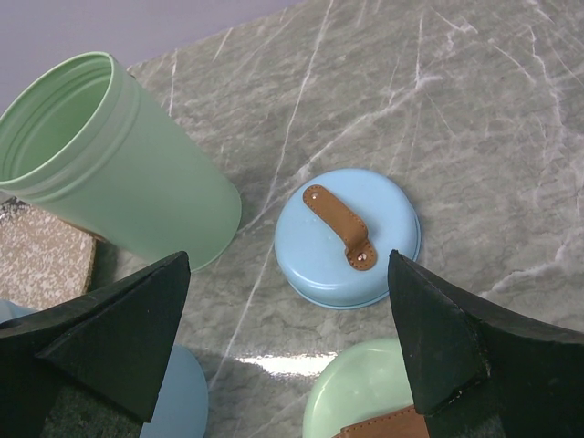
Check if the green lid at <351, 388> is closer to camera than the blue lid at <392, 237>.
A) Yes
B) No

A

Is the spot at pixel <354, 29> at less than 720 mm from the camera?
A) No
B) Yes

B

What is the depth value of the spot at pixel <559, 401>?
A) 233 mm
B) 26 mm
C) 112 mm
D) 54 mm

D

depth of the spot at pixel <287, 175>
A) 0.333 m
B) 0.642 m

A

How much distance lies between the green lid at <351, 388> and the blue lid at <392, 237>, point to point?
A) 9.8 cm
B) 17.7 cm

A

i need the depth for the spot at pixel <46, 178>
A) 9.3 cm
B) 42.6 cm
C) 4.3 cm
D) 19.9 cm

D

